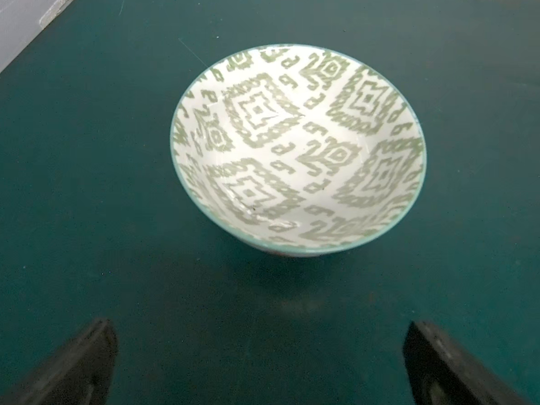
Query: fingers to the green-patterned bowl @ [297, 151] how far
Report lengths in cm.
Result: Approx. 11.2 cm.
